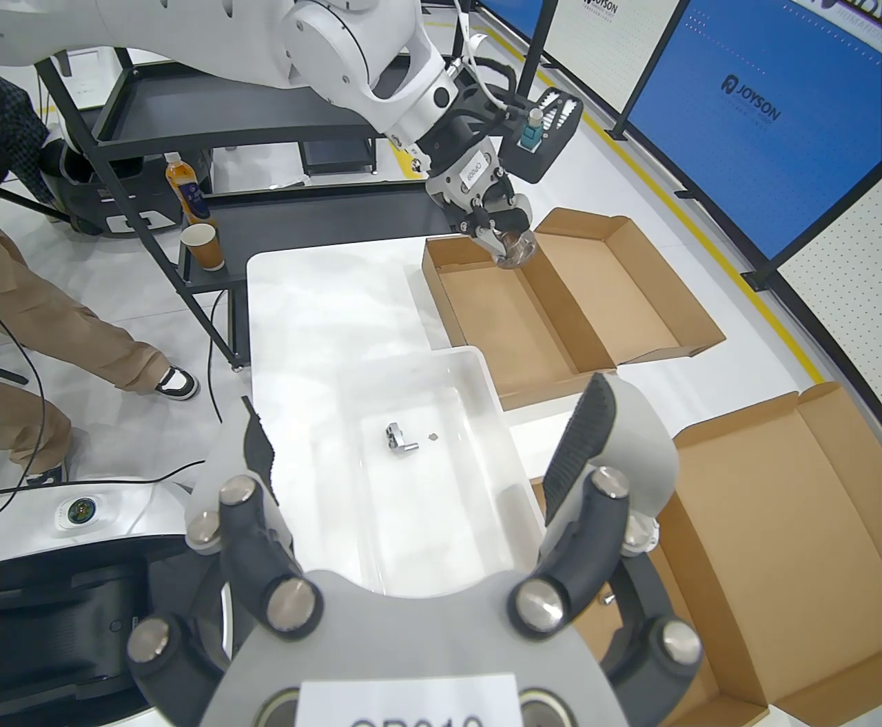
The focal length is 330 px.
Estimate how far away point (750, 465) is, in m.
0.39
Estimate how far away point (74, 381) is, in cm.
94.0
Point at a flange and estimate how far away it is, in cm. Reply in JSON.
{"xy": [516, 247], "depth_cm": 39.4}
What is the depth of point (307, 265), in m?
0.58
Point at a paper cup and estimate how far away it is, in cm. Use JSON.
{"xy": [204, 247], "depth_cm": 70.8}
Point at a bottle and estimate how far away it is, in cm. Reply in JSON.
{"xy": [185, 184], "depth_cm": 71.8}
